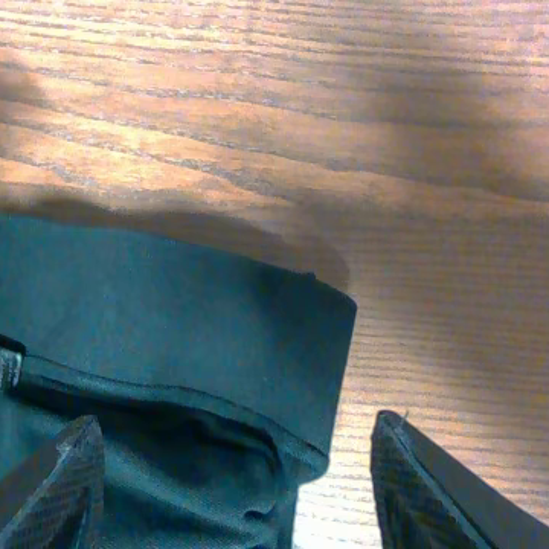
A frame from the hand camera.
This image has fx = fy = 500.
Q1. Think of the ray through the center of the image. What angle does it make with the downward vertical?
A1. 10°

